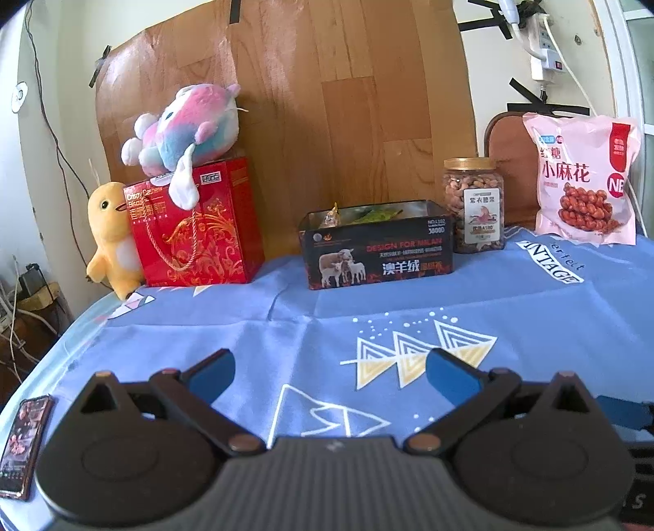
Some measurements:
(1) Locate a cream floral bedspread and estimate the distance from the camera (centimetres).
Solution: no cream floral bedspread visible
(2) Locate a red gift bag and estimate the distance from the camera (centimetres).
Solution: [192, 229], 42.7 centimeters
(3) Locate the pink snack bag and estimate the distance from the camera (centimetres).
Solution: [585, 180], 35.4 centimeters
(4) Can you see a black open box?
Solution: yep
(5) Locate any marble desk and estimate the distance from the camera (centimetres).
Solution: not visible
